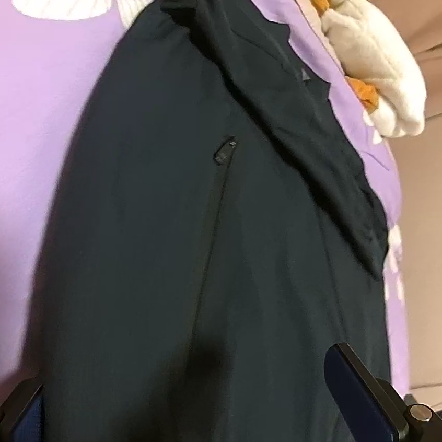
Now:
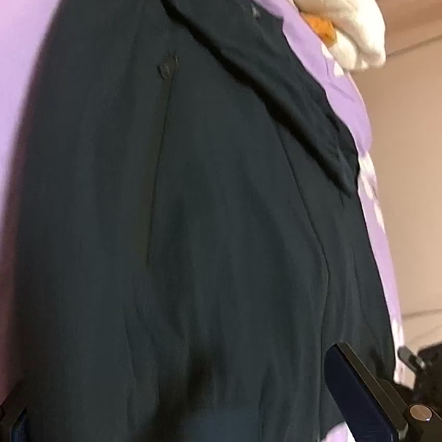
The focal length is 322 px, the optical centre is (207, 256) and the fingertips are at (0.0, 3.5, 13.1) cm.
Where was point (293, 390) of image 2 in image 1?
out of view
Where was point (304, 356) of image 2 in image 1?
out of view
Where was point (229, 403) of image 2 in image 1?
out of view
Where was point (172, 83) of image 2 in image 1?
[228, 174]
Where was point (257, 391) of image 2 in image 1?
out of view
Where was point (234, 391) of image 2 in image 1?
out of view
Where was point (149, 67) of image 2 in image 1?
[203, 148]
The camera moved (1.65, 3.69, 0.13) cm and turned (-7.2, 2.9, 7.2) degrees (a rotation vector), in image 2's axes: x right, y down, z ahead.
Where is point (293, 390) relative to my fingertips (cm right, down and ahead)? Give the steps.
Same point in image 1: out of view, so can't triangulate
Depth ≈ 19.5 cm
Right of the camera ≈ 5.7 cm
Down from the camera ≈ 8.9 cm
Offset = (right, down, depth) − fingertips = (5.7, 8.9, 19.5) − (0.0, 3.5, 13.1) = (5.7, 5.4, 6.4) cm
If I closed now, would that point be between the fingertips? no
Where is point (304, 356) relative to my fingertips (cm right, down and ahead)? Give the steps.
Same point in image 1: out of view, so can't triangulate
Depth ≈ 21.2 cm
Right of the camera ≈ 6.8 cm
Down from the camera ≈ 7.0 cm
Offset = (right, down, depth) − fingertips = (6.8, 7.0, 21.2) − (0.0, 3.5, 13.1) = (6.8, 3.5, 8.1) cm
If I closed now, would that point be between the fingertips? no
